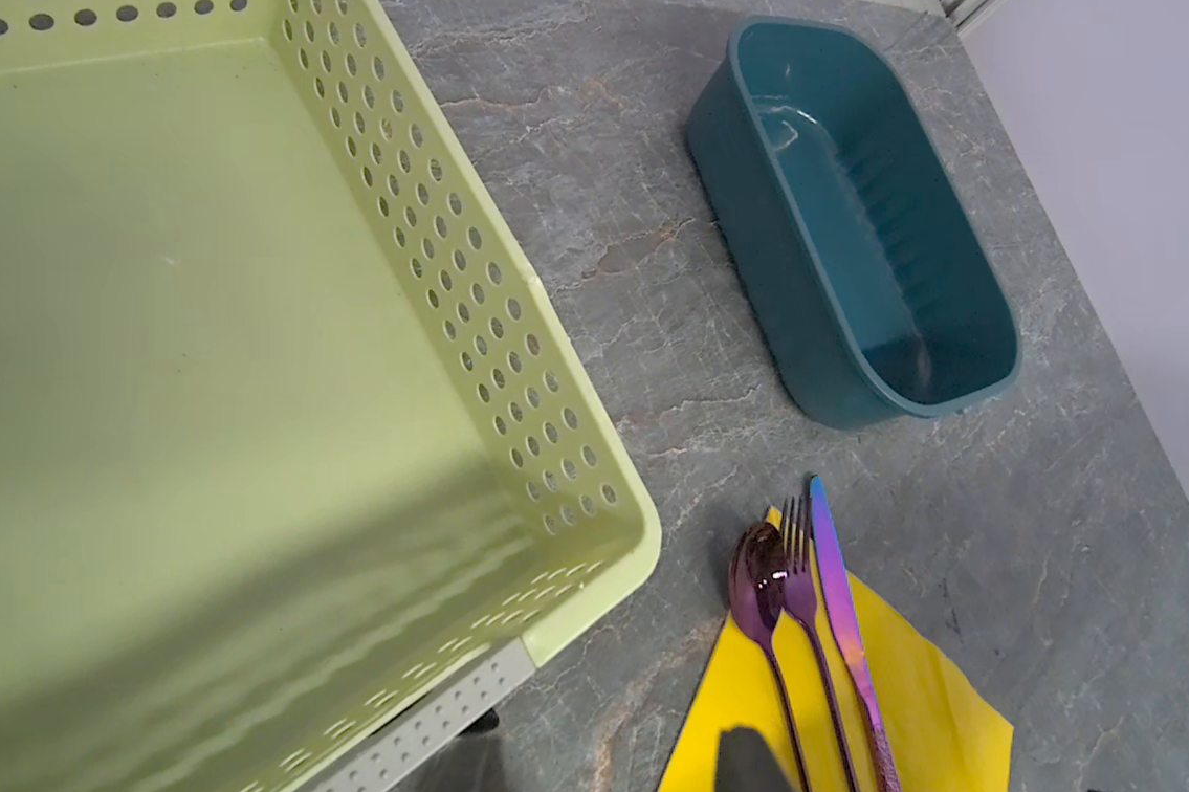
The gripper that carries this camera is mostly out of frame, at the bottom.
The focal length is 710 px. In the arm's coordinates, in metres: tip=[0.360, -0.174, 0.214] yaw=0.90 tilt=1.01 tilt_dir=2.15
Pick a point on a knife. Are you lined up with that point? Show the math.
Knife: at (832, 570)
Going straight down, the gripper lands at: (390, 774)
Offset right in the picture ≈ 0.244 m
Offset up in the picture ≈ 0.088 m
Picture right, in the arm's axes = (cos(yaw), sin(yaw)) = (cos(0.90), sin(0.90)) = (0.622, 0.783)
Picture up, in the arm's axes = (-sin(yaw), cos(yaw)) = (-0.783, 0.622)
Move = offset right × picture right + offset up × picture up = 0.244 × (0.622, 0.783) + 0.088 × (-0.783, 0.622) = (0.083, 0.246) m
New position = tip + move = (0.360, -0.174) + (0.083, 0.246) = (0.443, 0.072) m
Length of the move = √(0.083² + 0.246²) = 0.260 m
Lined up (within 0.02 m)? 0.260 ≥ 0.02, so no
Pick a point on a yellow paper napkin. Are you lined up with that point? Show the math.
Yellow paper napkin: at (951, 735)
Going straight down, the gripper lands at: (390, 774)
Offset right in the picture ≈ 0.325 m
Offset up in the picture ≈ 0.012 m
Picture right, in the arm's axes = (cos(yaw), sin(yaw)) = (cos(0.90), sin(0.90)) = (0.622, 0.783)
Picture up, in the arm's axes = (-sin(yaw), cos(yaw)) = (-0.783, 0.622)
Move = offset right × picture right + offset up × picture up = 0.325 × (0.622, 0.783) + 0.012 × (-0.783, 0.622) = (0.193, 0.262) m
New position = tip + move = (0.360, -0.174) + (0.193, 0.262) = (0.553, 0.088) m
Length of the move = √(0.193² + 0.262²) = 0.325 m
Lined up (within 0.02 m)? 0.325 ≥ 0.02, so no
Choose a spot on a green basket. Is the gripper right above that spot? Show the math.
Green basket: at (140, 482)
Going straight down, the gripper lands at: (390, 774)
Offset right in the picture ≈ -0.081 m
Offset up in the picture ≈ 0.086 m
Picture right, in the arm's axes = (cos(yaw), sin(yaw)) = (cos(0.90), sin(0.90)) = (0.622, 0.783)
Picture up, in the arm's axes = (-sin(yaw), cos(yaw)) = (-0.783, 0.622)
Move = offset right × picture right + offset up × picture up = -0.081 × (0.622, 0.783) + 0.086 × (-0.783, 0.622) = (-0.118, -0.010) m
New position = tip + move = (0.360, -0.174) + (-0.118, -0.010) = (0.242, -0.184) m
Length of the move = √((-0.118)² + (-0.010)²) = 0.118 m
Lined up (within 0.02 m)? 0.118 ≥ 0.02, so no
